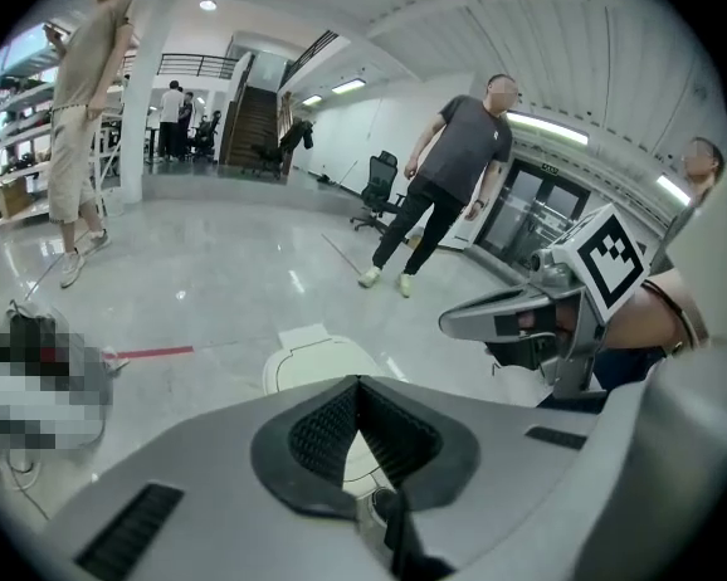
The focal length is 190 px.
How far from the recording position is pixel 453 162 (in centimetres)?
102.3

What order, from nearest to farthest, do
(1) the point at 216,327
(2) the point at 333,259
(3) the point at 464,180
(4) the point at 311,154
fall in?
(1) the point at 216,327, (3) the point at 464,180, (2) the point at 333,259, (4) the point at 311,154

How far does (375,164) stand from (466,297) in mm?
2106

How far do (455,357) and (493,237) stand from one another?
4.16m

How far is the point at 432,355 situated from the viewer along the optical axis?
1.06 m

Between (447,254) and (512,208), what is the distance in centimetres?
218.4

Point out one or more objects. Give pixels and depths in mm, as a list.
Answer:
- bin [310,357]: 336 mm

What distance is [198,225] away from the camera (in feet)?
4.21

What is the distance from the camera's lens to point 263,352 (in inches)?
27.53

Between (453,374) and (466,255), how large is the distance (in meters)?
3.88

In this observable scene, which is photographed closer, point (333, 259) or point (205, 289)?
point (205, 289)

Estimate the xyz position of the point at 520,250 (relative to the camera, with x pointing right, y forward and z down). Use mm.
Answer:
(3515, 3543, -868)

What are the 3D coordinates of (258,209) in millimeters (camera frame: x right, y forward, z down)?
(-1297, 2044, -1011)

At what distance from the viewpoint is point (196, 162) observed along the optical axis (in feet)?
7.73

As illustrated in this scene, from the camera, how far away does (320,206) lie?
275.9cm

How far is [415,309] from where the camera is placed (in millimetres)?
1404

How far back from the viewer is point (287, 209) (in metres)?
2.37

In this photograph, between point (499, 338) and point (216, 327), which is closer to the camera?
point (499, 338)
